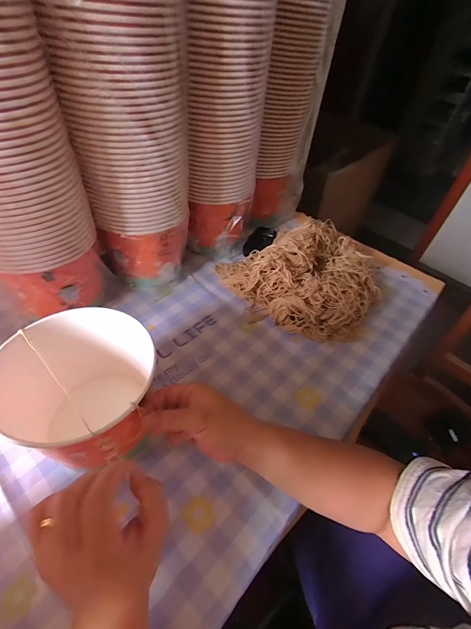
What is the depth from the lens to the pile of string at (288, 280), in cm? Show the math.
Edge pixels: (215, 271), (375, 271)
True size parallel to the image plane: about 31.7 cm
Size in the image = 375 - 215 = 160 px
Focal length: about 300 px
Distance = focal length * true size / size in the image = 300 * 31.7 / 160 = 59.4 cm
